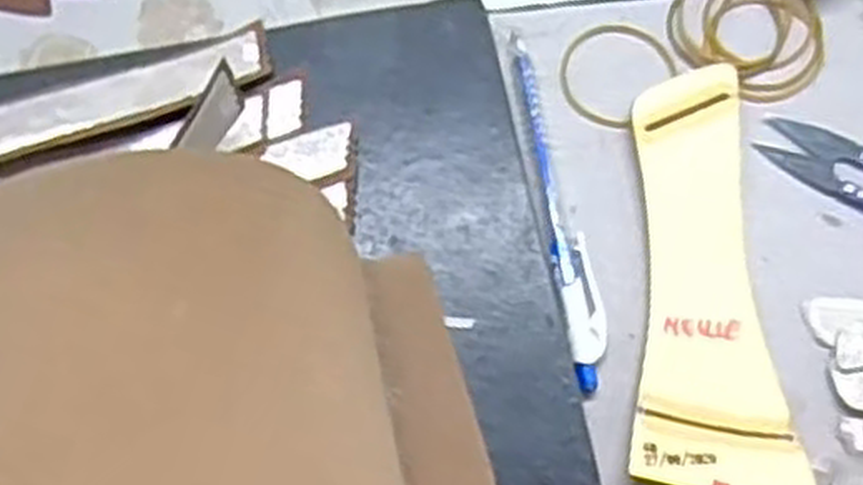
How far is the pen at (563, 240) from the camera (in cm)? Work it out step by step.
Opposite edges: (513, 35), (597, 386)
Real size parallel to the image plane ≈ 12.9 cm
Size in pixels = √((597 - 513)² + (386 - 35)²) = 361 px
Focal length ≈ 1090 px
Distance from the camera = focal length · real size / size in pixels = 1090 · 12.9 / 361 = 39.0 cm
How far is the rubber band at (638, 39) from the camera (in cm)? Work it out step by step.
Opposite edges: (649, 32), (575, 113)
Real size parallel to the image plane ≈ 4.1 cm
Size in pixels = √((649 - 575)² + (113 - 32)²) = 110 px
Distance from the camera = focal length · real size / size in pixels = 1090 · 4.1 / 110 = 40.6 cm
